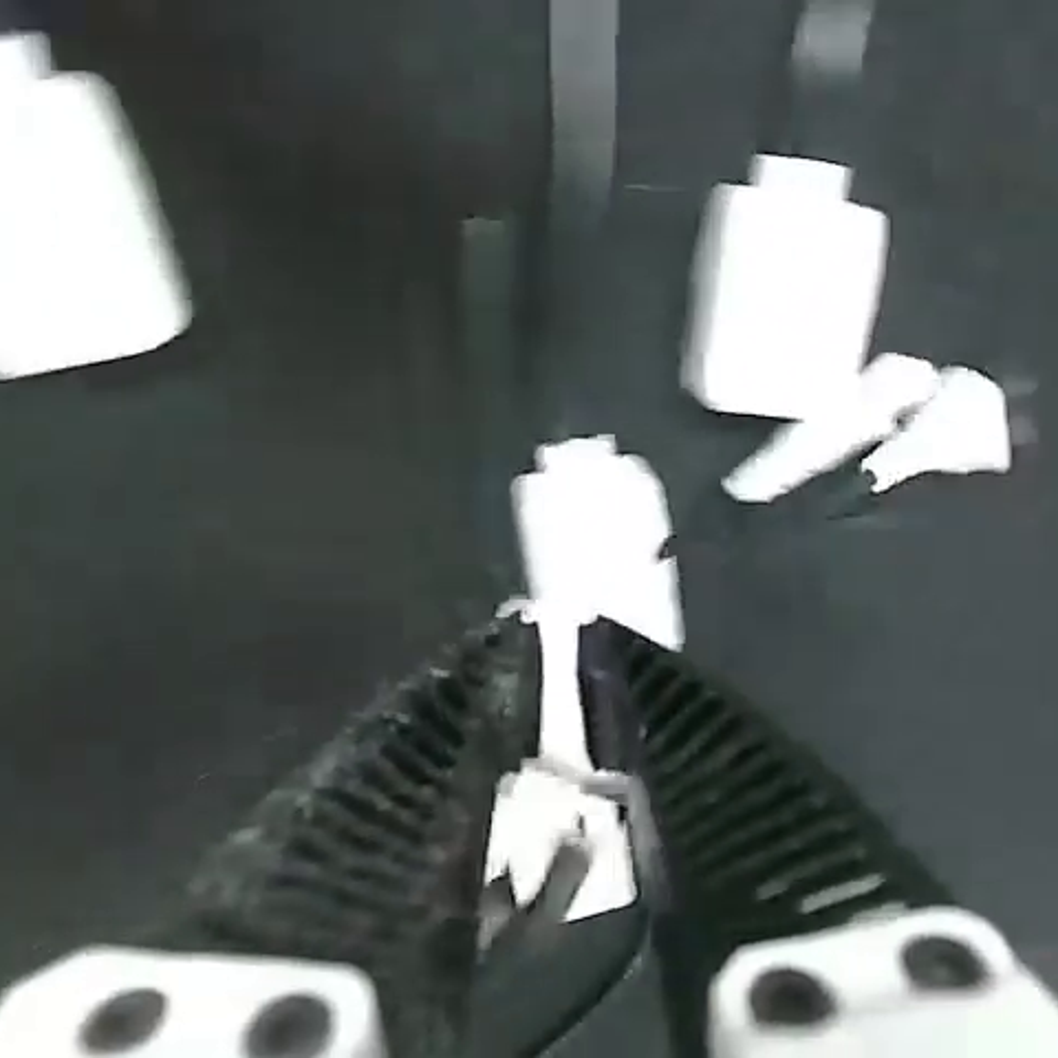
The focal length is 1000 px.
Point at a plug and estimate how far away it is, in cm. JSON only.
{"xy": [790, 258], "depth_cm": 24.5}
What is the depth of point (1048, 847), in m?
0.35
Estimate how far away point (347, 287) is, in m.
0.22
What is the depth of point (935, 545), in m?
0.29
